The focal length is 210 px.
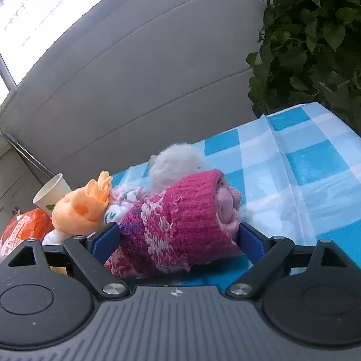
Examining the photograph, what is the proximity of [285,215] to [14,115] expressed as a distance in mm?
1246

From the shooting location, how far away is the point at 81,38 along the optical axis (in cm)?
61.4

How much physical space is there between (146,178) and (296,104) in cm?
46.0

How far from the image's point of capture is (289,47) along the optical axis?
418mm

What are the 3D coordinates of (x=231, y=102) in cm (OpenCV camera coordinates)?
(17.6, -26.7, 69.1)

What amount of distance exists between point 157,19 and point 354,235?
73.7cm

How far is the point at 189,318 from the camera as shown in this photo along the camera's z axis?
0.047 metres

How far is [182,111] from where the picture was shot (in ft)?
2.435

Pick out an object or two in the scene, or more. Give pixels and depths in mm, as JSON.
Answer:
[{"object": "pink knit roll", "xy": [179, 222], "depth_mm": 113}, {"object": "checkered tablecloth", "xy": [322, 169], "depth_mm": 164}]

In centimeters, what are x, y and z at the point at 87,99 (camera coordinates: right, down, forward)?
(-37.0, -32.1, 76.2)

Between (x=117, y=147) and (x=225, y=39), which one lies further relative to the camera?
(x=117, y=147)

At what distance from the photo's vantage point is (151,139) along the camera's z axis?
2.720ft

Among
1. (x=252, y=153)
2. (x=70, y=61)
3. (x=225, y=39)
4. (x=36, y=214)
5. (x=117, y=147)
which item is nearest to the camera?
(x=252, y=153)

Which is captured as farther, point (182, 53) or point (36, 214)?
point (182, 53)

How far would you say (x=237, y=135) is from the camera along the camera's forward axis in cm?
29.4

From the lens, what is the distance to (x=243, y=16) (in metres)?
0.506

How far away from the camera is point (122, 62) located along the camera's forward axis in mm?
660

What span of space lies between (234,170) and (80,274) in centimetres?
20.1
